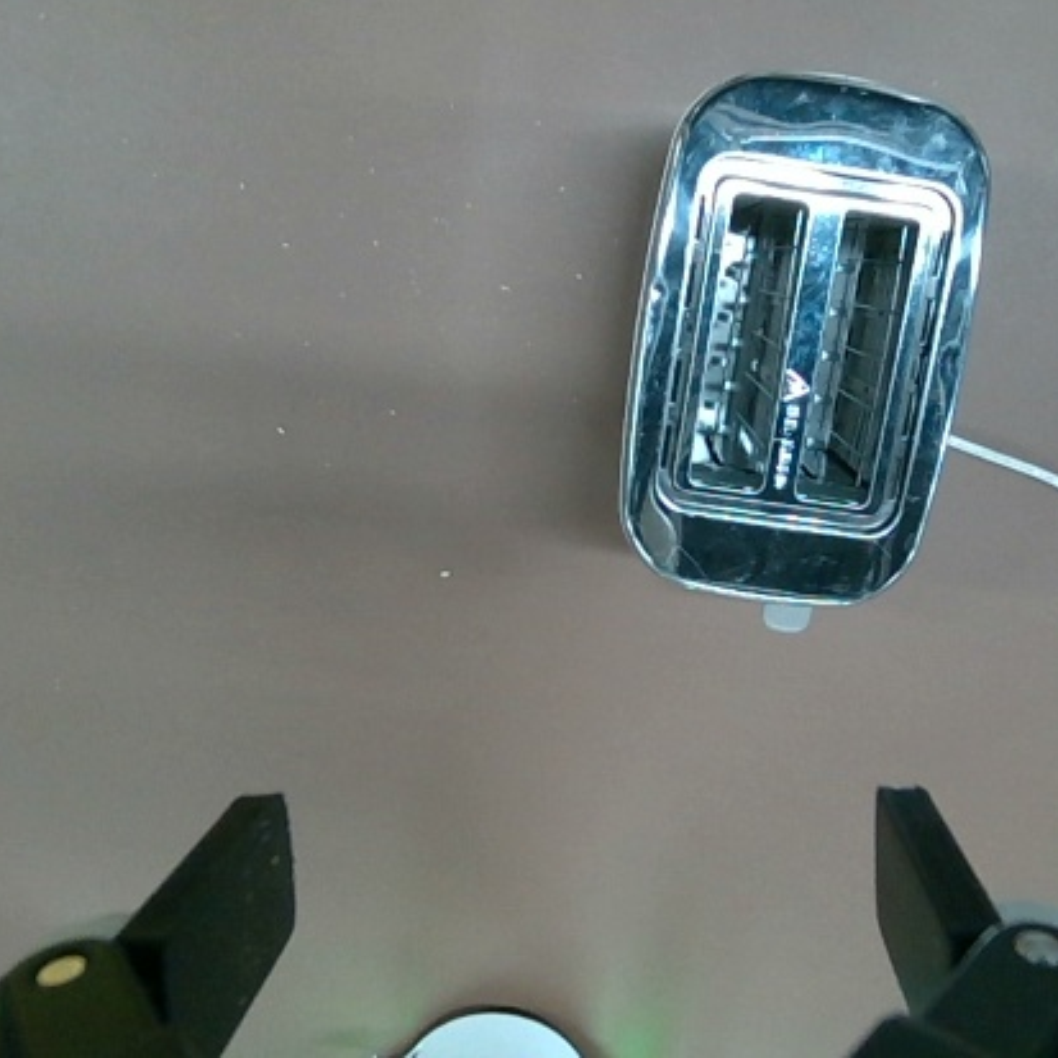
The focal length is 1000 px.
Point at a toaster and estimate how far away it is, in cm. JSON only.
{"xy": [805, 372], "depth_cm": 45.7}
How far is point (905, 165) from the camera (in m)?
0.438
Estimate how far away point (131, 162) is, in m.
0.609
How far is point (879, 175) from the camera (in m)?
0.438
